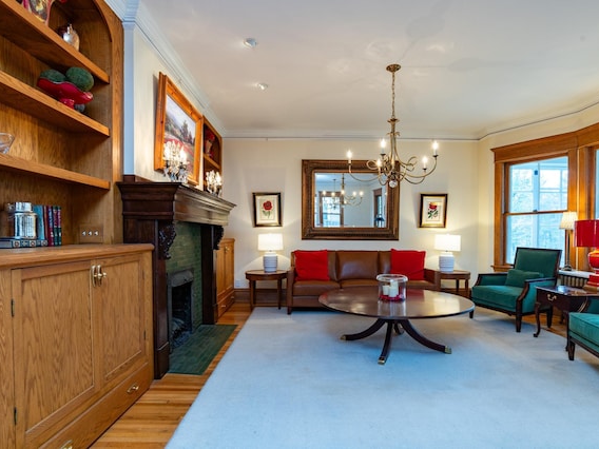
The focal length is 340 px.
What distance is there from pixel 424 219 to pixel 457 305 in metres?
2.56

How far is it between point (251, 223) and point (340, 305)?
9.16 ft

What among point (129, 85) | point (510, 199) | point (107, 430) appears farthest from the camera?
point (510, 199)

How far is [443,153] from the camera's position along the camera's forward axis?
18.4 ft

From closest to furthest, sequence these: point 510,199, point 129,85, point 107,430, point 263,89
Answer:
1. point 107,430
2. point 129,85
3. point 263,89
4. point 510,199

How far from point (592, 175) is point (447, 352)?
10.2 ft

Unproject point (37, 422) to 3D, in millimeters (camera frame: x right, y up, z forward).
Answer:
(-1177, -889, 1555)

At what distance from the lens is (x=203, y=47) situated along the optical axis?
3.04m

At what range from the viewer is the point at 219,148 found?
5438 millimetres

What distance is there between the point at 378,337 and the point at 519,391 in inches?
55.1

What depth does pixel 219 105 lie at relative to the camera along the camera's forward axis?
4.52 m

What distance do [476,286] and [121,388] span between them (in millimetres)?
4215

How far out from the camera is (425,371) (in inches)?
108

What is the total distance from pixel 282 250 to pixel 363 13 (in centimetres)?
376

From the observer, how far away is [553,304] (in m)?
3.38

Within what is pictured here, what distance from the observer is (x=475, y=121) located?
501 centimetres

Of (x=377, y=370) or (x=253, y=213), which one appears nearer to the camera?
(x=377, y=370)

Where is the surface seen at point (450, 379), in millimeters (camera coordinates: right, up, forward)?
(1185, -1216, 2600)

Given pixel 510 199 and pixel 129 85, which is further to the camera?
pixel 510 199

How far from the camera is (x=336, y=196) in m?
5.60

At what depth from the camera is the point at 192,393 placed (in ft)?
8.07

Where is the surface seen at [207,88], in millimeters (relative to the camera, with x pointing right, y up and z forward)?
(-1063, 1579, 3930)
